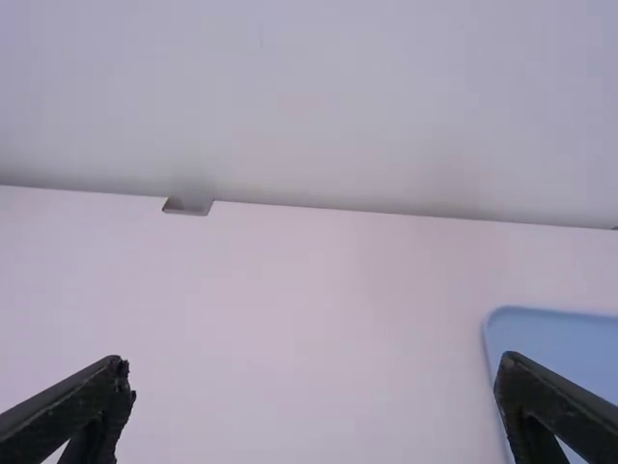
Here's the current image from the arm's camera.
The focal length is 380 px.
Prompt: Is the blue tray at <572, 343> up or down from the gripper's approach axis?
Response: It's down in the gripper's frame.

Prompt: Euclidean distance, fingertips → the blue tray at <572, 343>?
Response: My estimate: 14.5 inches.

